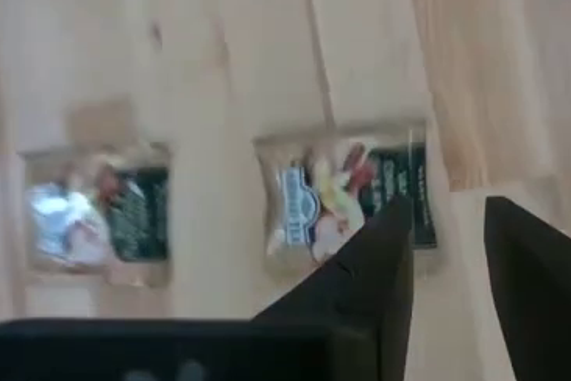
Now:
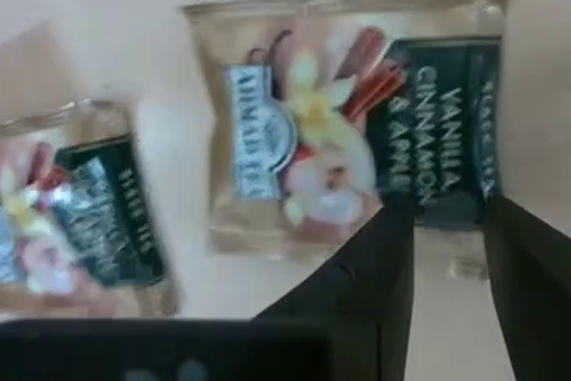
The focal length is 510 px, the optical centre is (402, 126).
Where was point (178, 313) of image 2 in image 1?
[170, 283]
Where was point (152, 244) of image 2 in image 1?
[164, 236]
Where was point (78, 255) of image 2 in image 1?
[112, 237]
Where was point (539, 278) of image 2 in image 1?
on the gripper
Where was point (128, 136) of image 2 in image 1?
[167, 167]
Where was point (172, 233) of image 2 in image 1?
[179, 230]
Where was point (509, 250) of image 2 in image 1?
on the gripper
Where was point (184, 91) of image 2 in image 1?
[210, 145]
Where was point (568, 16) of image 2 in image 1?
[420, 138]
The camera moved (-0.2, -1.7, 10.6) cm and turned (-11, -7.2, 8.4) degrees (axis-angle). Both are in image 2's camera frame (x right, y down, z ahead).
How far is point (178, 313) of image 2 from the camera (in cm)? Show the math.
In image 1: (170, 283)
Lens distortion: small
Without the rotation = (170, 283) rotated by (11, 7.2, -8.4) degrees = (267, 201)
Parallax in y = 201 - 313 = -112 px
Pixels from centre = 201 - 126 = 75 px
Depth = (focal length * move down - pixels from centre * move ahead) / parallax = (510 * (-1.7) - 75 * 10.6) / (-112) = (-867 - 795) / (-112) = -1662 / (-112) = 14.8 cm
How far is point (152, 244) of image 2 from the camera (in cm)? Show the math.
In image 1: (164, 236)
Lens distortion: small
Without the rotation = (164, 236) rotated by (11, 7.2, -8.4) degrees = (253, 160)
Parallax in x = 253 - 152 = 101 px
Pixels from centre = 253 - 402 = -149 px
Depth = (focal length * move right - pixels from centre * move ahead) / parallax = (510 * (-0.2) - (-149) * 10.6) / 101 = (-102 - (-1579.4)) / 101 = 1477.4 / 101 = 14.6 cm
